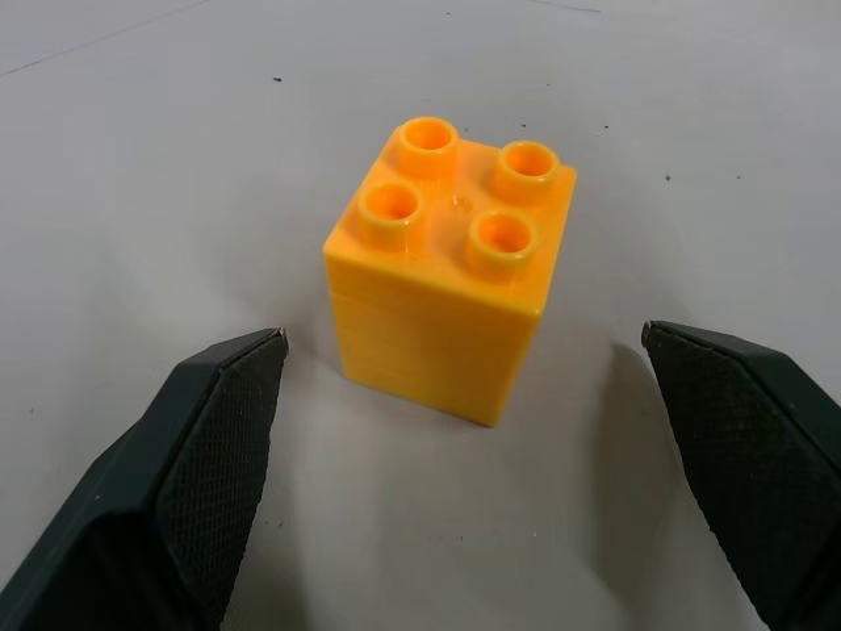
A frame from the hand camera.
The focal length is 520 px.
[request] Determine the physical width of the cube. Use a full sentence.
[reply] The width across the cube works out to 3.3 cm.
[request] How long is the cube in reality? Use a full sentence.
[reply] The estimated length of the cube is 4.7 cm.
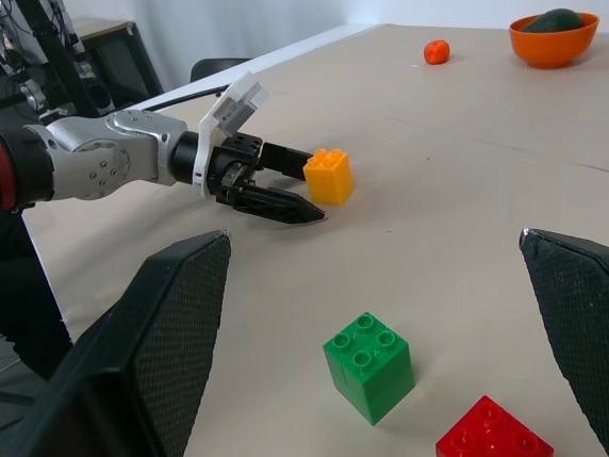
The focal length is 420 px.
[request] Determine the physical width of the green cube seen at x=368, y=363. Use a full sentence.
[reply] The width across the green cube seen at x=368, y=363 works out to 4.6 cm.
